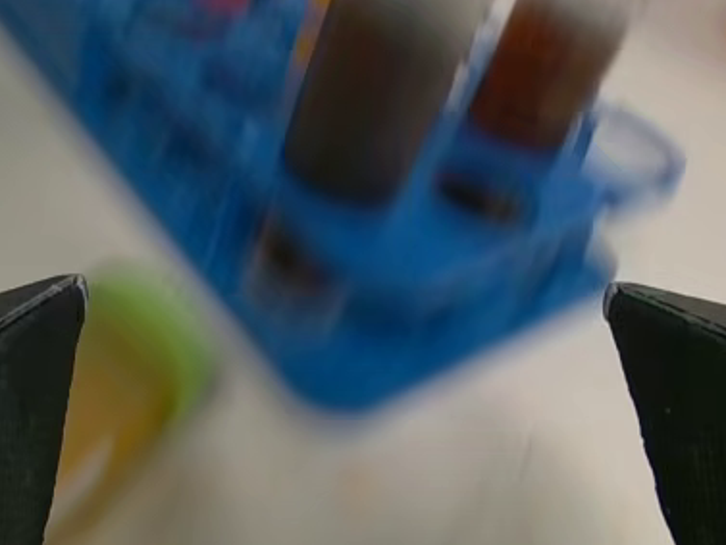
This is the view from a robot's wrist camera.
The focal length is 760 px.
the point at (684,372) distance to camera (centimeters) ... 8.7
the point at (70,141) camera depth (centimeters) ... 23.0
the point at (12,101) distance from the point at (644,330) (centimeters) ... 21.3
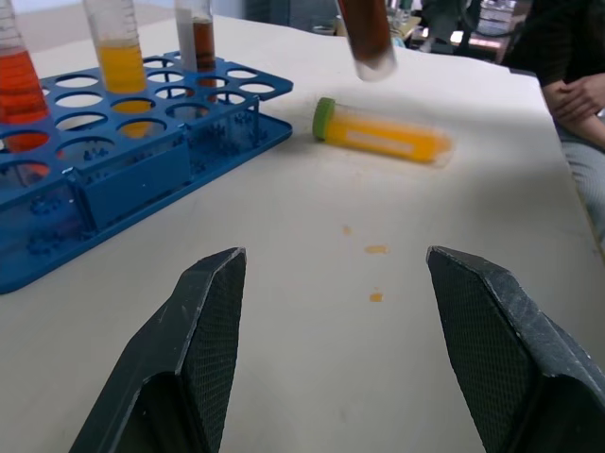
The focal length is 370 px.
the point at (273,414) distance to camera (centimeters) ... 13.5
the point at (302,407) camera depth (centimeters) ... 13.8
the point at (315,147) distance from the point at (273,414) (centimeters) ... 22.4
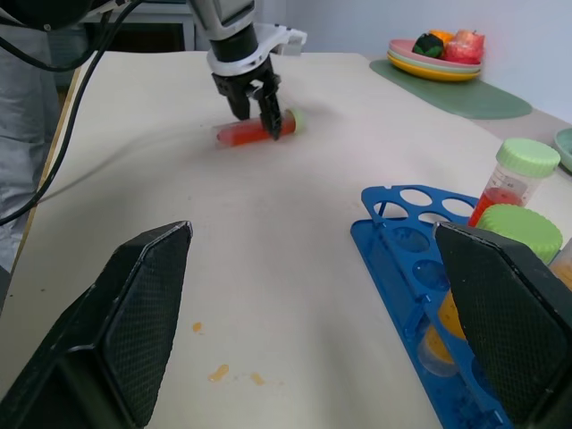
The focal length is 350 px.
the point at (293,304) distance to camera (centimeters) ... 26.0
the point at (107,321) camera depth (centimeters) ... 5.7
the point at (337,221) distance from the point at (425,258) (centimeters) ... 10.8
